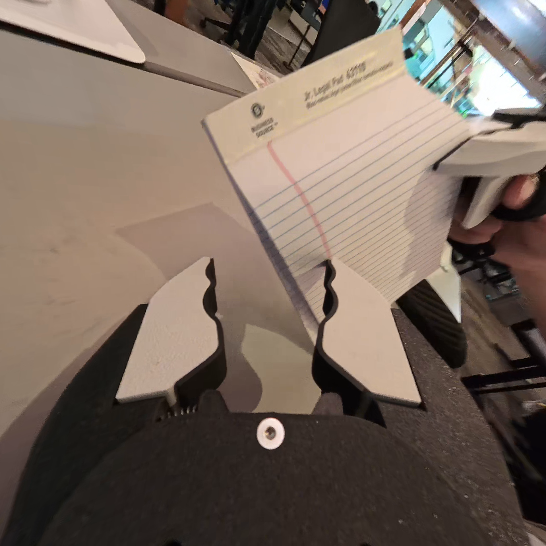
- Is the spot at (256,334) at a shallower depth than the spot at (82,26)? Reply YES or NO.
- YES
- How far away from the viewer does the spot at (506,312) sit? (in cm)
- approx. 329.6 cm
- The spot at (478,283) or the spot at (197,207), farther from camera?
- the spot at (478,283)
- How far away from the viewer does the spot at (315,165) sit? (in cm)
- approx. 12.1 cm
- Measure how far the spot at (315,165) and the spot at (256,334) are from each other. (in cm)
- approx. 12.8 cm
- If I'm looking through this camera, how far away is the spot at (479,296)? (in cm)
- approx. 338.8 cm
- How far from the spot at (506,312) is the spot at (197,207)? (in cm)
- approx. 465.7 cm
